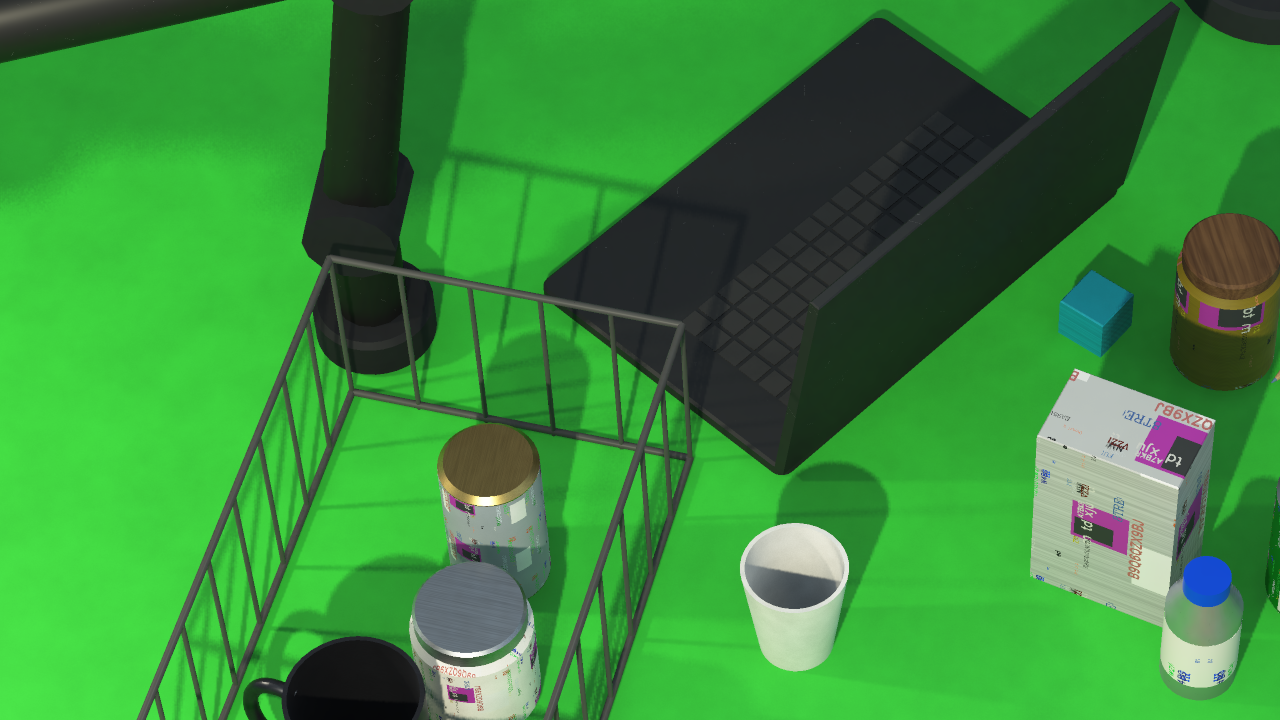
The laptop located at column 835, row 205 and the jar located at column 475, row 644 are 0.49 meters apart.
The range from the camera to the jar located at column 475, row 644 is 2.62 meters.
The picture puts the laptop located at column 835, row 205 at a depth of 2.93 meters.
In this image, the depth of the spot at pixel column 390, row 333 is roughly 2.85 meters.
From the viewpoint of this photo, the can located at column 495, row 502 is 2.66 meters away.
The estimated distance from the can located at column 495, row 502 to the spot at pixel column 390, row 333 is 0.24 meters.
The range from the camera to the spot at pixel column 1143, row 401 is 2.64 meters.
